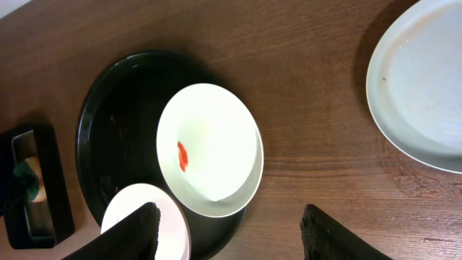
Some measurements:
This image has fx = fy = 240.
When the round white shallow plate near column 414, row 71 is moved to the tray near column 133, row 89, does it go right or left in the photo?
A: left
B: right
A
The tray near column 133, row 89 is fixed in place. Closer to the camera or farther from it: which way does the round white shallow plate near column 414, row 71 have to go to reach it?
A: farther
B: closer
A
